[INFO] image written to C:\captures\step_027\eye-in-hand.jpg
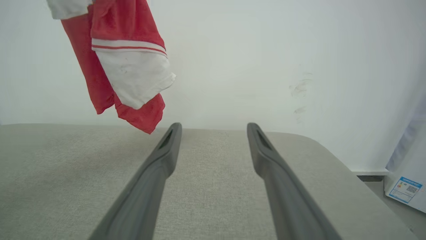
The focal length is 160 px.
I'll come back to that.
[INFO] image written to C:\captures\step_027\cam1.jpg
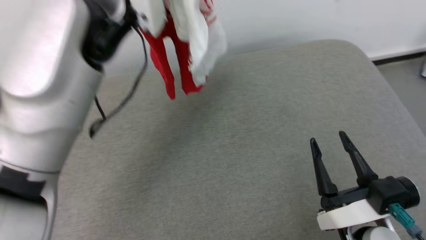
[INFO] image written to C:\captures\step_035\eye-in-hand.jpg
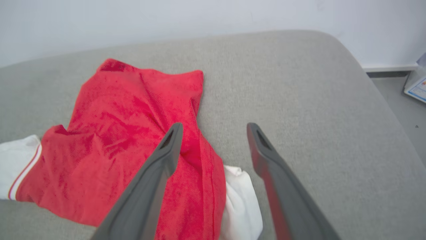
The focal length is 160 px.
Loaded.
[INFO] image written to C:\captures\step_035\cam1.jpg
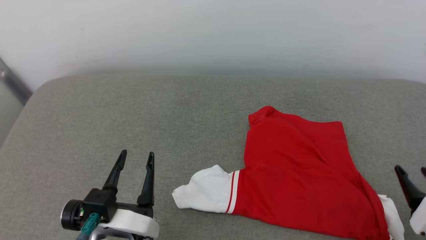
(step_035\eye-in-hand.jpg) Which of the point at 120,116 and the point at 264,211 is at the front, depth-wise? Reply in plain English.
Of the point at 120,116 and the point at 264,211, the shallower in depth is the point at 264,211.
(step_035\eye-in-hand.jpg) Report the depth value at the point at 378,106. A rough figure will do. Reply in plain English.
The z-distance from the camera to the point at 378,106 is 257 mm.
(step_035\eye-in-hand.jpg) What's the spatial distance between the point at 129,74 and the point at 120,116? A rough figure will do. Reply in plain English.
As the crow flies, the point at 129,74 to the point at 120,116 is 85 mm.
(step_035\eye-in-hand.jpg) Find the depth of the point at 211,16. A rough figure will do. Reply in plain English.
Along the camera's viewing axis, the point at 211,16 is 517 mm out.
